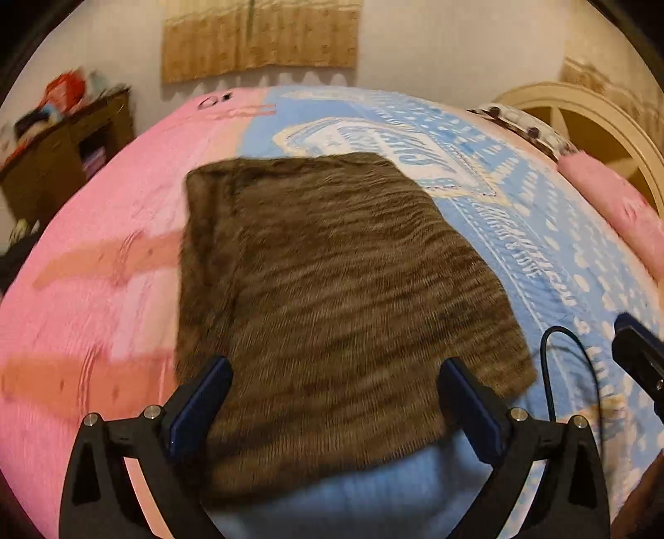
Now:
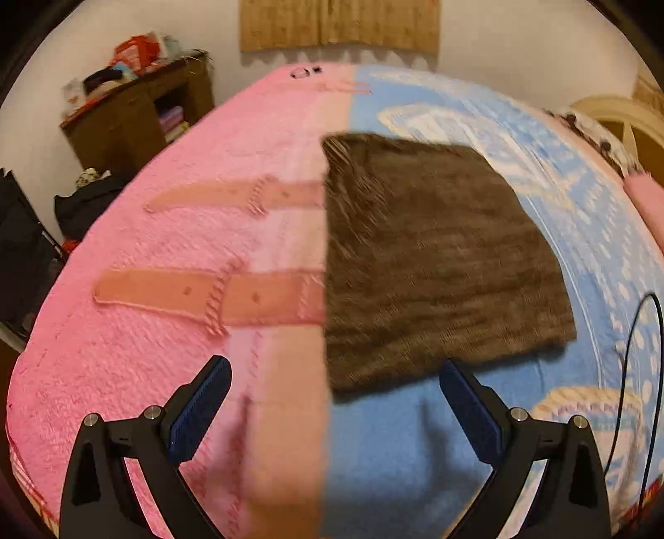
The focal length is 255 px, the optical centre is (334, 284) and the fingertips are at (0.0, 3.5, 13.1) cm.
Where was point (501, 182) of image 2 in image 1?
[412, 189]
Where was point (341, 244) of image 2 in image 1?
[185, 329]
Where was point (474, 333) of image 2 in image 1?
[375, 421]
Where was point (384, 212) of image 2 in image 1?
[242, 269]
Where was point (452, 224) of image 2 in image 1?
[338, 265]
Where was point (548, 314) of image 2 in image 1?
[492, 362]
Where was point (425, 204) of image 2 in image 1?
[301, 243]
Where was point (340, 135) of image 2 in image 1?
[204, 168]
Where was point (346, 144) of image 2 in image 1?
[210, 179]
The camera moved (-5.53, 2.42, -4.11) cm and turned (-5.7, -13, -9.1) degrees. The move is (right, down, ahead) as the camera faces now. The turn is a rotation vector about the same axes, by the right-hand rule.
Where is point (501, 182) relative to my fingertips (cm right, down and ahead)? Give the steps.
Match in image 1: (412, 189)
Lens distortion: too large to triangulate
Estimated depth: about 20.9 cm
Right of the camera: about 17.6 cm
Down from the camera: about -10.8 cm
From the fingertips = (right, down, depth) - fingertips = (17.6, -10.8, 20.9) - (0.0, 3.5, 13.1) = (17.6, -14.3, 7.8) cm
Between the fingers? no
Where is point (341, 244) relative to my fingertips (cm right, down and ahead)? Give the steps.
Match in image 1: (185, 329)
Lens distortion: too large to triangulate
Estimated depth: about 17.3 cm
Right of the camera = (x - centre x) * depth / focal length = (341 - 334) * 17.3 / 255 = 0.5 cm
Down from the camera = (y - centre y) * depth / focal length = (244 - 284) * 17.3 / 255 = -2.7 cm
From the fingertips = (right, down, depth) - fingertips = (0.5, -2.7, 17.3) - (0.0, 3.5, 13.1) = (0.5, -6.2, 4.2) cm
Between the fingers? no
